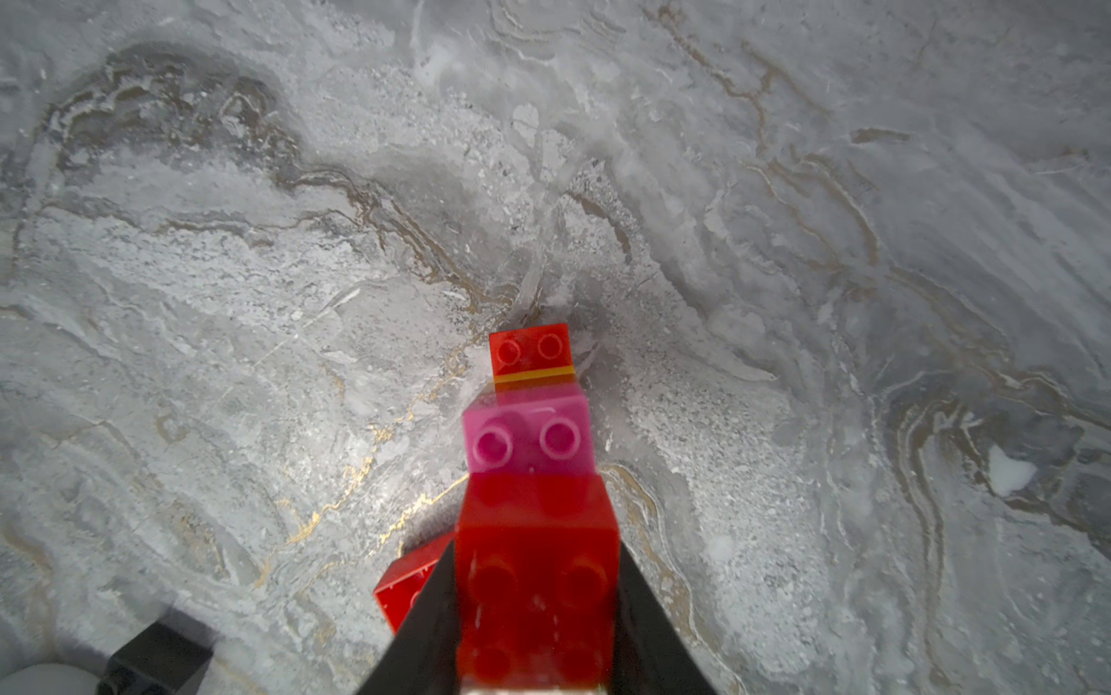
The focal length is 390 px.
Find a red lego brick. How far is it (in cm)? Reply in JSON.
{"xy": [538, 541], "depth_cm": 7.6}
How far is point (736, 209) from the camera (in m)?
0.163
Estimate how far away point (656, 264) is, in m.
0.164
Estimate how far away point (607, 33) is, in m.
0.159
